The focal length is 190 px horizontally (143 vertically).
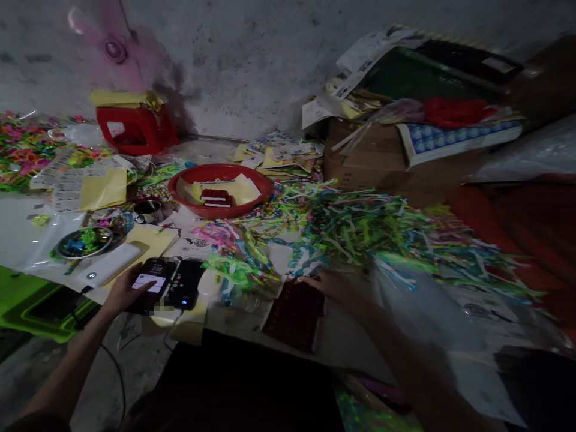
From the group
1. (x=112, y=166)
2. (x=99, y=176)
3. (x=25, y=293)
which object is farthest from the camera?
(x=112, y=166)

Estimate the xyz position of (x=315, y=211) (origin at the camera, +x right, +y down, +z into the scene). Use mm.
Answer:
(82, -21, 703)

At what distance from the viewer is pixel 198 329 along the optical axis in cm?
35.0

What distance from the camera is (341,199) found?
0.737 m

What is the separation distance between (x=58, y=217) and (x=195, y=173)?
1.713 feet

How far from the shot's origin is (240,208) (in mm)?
561

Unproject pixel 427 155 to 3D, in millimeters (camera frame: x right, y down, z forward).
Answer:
(361, -223, 676)

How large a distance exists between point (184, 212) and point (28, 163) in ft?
2.552

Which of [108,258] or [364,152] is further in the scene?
[364,152]

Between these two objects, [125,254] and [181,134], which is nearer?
[125,254]

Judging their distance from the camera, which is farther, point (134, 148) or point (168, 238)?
point (134, 148)

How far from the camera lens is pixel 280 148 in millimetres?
843

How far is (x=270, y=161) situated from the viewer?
2.673 feet

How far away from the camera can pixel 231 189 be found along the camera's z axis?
0.692 meters

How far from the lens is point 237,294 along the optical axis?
424 mm

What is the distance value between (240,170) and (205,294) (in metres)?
0.533

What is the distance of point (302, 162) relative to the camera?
0.804 m

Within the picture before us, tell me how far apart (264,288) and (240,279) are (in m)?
0.066

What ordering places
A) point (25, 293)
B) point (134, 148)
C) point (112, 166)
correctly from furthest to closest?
point (134, 148) → point (112, 166) → point (25, 293)

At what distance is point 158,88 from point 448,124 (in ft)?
4.216

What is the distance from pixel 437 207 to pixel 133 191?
3.988 ft

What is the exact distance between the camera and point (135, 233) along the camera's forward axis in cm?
46.7

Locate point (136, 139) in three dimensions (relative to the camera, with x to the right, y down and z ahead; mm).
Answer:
(-891, -627, 905)
